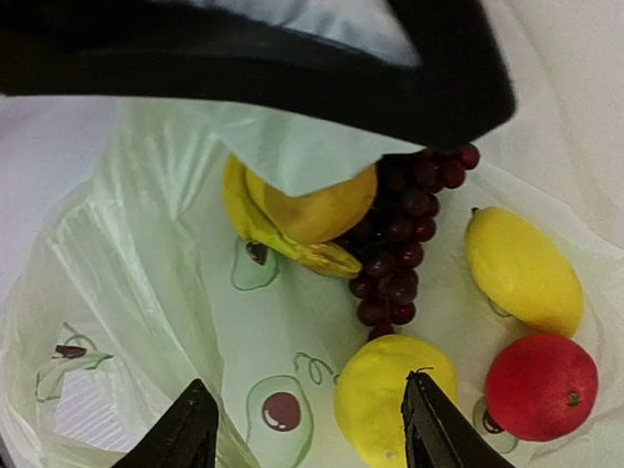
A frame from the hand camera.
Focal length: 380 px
Input: From the camera's view, does the red apple near (542, 386) add to the count of things on the gripper's right side?
Output: yes
Input: Seen from the wrist camera, should the robot steer its gripper right or left to retreat from the red apple near (542, 386)?
Output: left
Input: Would denying that the yellow lemon near (375, 393) is to the right of the banana near (254, 221) be a mistake?
Output: yes
Input: If the photo were rotated 90 degrees clockwise, which would be further left: the banana near (254, 221) or the red apple near (542, 386)?
Output: the red apple
Input: Compared with the banana near (254, 221), which side edge of the frame is the yellow lemon near (375, 393) closer to, left or right?
Output: right
